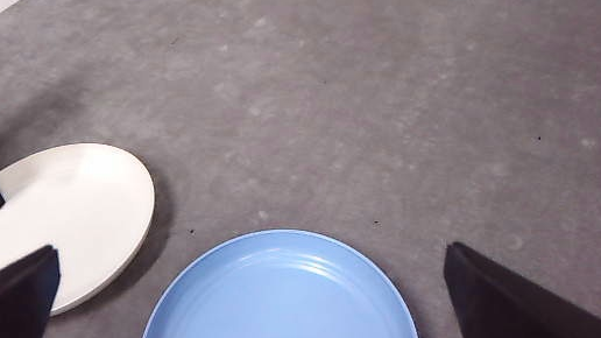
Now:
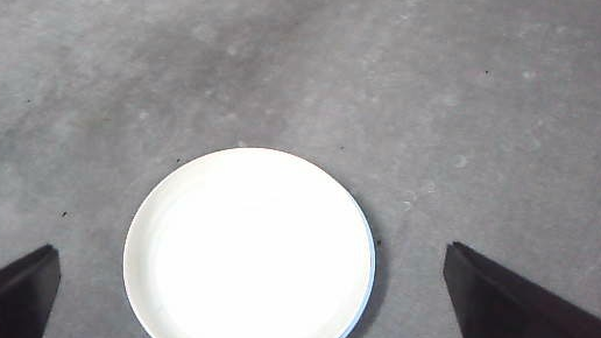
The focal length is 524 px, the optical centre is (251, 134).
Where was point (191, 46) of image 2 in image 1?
[212, 104]
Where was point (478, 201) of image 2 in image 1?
hidden
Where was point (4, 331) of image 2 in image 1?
on the gripper
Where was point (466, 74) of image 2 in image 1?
[516, 140]
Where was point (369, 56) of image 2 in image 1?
[405, 118]
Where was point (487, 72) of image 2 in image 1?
[540, 139]
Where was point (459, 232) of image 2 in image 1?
hidden
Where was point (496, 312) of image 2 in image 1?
on the gripper
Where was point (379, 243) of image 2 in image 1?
out of view
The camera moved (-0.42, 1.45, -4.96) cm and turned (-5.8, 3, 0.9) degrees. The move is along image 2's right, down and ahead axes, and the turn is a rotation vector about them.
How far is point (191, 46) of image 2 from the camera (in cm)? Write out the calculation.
In image 1: (212, 104)
Lens distortion: small
Corrected for the turn = (212, 104) rotated by (5.8, -3, -0.9) degrees = (183, 51)
Disparity in x = 183 - 191 = -8 px, too small to triangulate
Depth ≈ 64.9 cm
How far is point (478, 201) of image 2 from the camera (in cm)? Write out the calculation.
In image 1: hidden, so can't triangulate
Depth ≈ 46.7 cm
